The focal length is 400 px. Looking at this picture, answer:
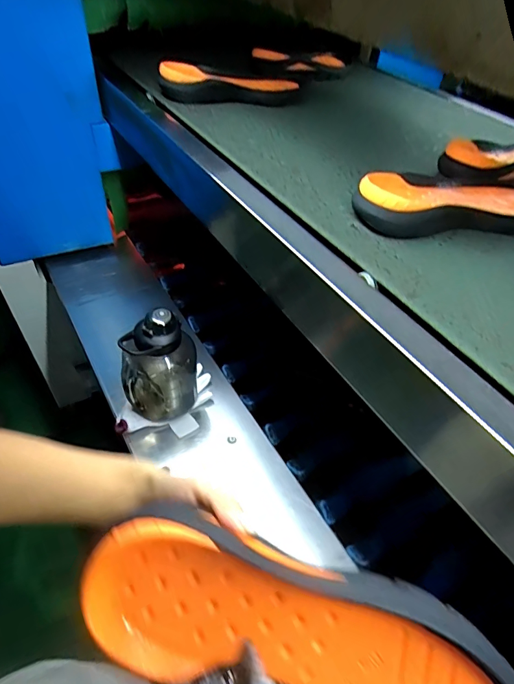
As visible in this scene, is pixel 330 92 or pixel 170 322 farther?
pixel 330 92

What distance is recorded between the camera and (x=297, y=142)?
688 millimetres

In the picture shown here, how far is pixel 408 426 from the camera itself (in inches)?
29.72

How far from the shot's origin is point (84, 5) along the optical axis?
0.708 metres

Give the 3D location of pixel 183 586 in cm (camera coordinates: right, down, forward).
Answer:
(-4.9, 16.1, 25.1)

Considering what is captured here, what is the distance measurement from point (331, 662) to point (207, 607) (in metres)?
0.088

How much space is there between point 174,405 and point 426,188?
1.759ft

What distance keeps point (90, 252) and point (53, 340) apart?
1.086 ft

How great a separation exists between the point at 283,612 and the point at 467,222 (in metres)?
0.480

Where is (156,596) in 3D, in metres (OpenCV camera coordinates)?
(-0.066, 0.167, 0.251)

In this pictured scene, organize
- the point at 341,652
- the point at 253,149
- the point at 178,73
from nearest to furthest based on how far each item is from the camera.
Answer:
1. the point at 341,652
2. the point at 253,149
3. the point at 178,73

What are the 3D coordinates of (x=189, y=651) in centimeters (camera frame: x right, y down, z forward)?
(-4.4, 20.1, 24.5)

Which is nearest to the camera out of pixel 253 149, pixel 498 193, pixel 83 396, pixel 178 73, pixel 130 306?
pixel 498 193

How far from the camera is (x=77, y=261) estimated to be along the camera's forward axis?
106.7cm

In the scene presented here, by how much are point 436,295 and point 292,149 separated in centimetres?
37.6

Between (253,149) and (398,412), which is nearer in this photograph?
(253,149)

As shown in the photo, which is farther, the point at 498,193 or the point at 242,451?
the point at 242,451

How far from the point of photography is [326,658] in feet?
0.797

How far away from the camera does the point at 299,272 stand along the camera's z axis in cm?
71.8

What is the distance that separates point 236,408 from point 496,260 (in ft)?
1.647

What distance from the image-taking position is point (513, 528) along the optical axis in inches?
24.84

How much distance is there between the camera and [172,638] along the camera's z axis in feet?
0.812

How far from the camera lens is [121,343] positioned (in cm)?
62.3
